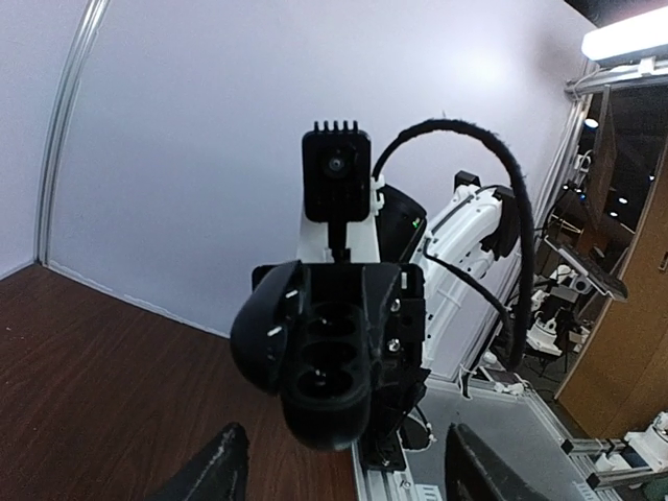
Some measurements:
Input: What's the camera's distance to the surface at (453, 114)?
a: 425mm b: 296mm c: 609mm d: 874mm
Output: c
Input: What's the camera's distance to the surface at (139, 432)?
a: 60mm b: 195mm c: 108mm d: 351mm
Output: d
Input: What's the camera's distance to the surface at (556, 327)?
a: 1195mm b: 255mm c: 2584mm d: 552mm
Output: a
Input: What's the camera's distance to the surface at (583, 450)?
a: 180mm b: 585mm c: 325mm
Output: b
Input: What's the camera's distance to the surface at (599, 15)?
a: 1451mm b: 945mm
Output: a
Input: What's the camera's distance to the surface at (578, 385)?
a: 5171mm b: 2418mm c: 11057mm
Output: b
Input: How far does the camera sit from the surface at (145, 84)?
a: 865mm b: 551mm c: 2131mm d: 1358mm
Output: b
